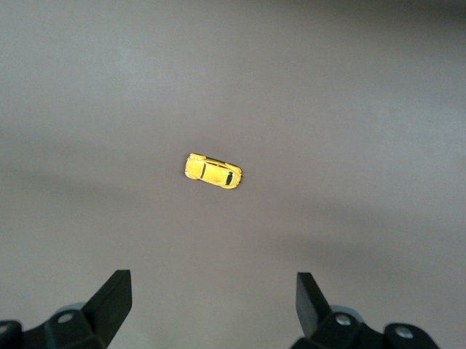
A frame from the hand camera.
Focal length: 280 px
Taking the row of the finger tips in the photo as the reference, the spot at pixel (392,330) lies below it.
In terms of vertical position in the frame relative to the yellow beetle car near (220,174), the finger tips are further down.
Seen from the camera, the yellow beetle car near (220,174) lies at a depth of 517 millimetres.
